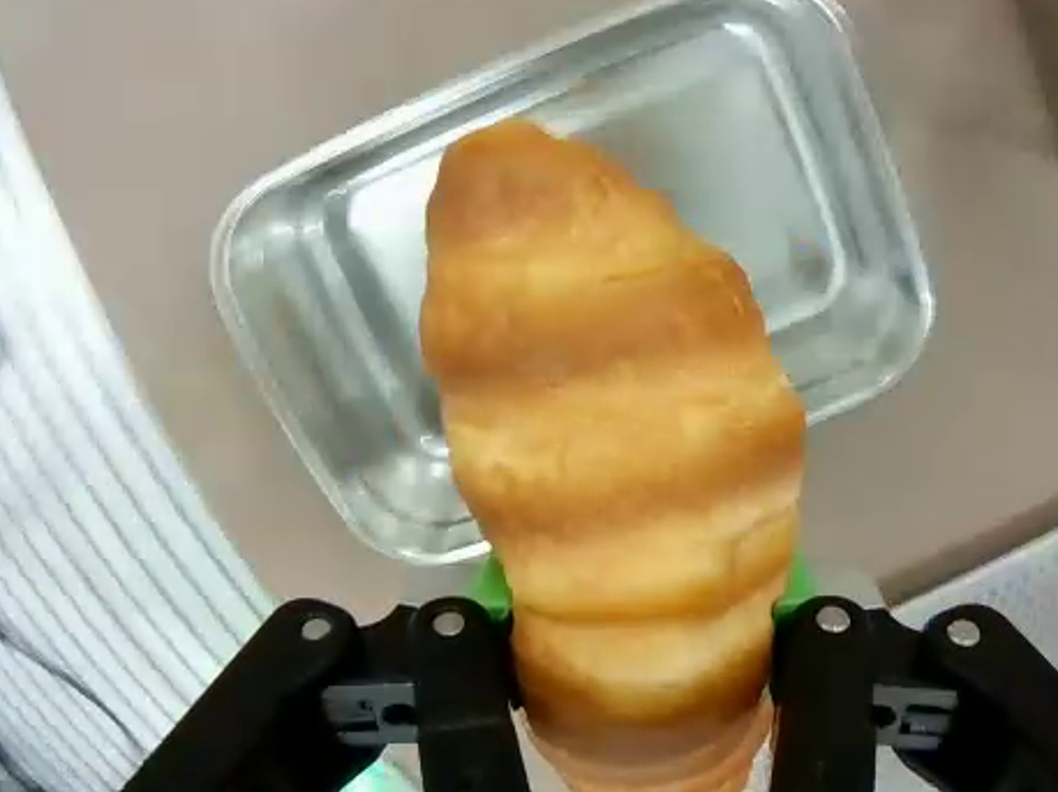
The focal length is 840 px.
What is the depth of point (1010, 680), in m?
0.09
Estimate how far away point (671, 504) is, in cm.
10.1
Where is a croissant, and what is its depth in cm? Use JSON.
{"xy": [624, 419], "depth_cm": 10.1}
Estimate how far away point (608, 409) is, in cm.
10.1
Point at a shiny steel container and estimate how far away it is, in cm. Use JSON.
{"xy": [721, 88], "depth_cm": 26.1}
